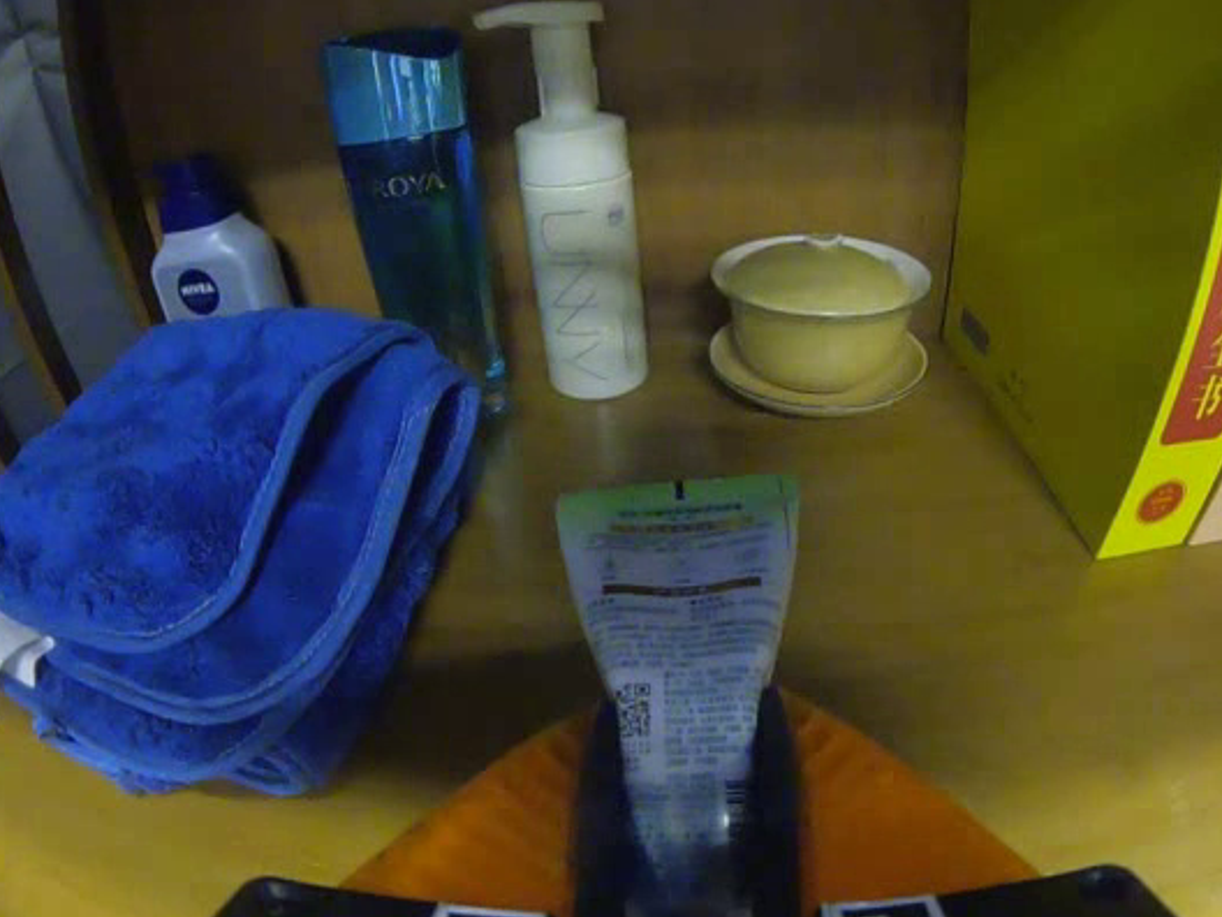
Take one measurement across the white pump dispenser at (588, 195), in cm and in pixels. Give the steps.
Real size: about 4.5 cm
Edge pixels: (521, 210), (632, 187)
Size in pixels = sqrt((632 - 521)^2 + (210 - 187)^2) = 113 px
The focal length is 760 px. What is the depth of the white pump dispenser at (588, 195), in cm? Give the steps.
Depth = focal length * real size / size in pixels = 760 * 4.5 / 113 = 30.3 cm
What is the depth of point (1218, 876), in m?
0.123
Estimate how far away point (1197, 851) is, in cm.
13.2
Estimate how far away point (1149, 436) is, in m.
0.194
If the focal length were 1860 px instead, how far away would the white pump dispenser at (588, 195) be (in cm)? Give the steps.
Depth = focal length * real size / size in pixels = 1860 * 4.5 / 113 = 74.1 cm
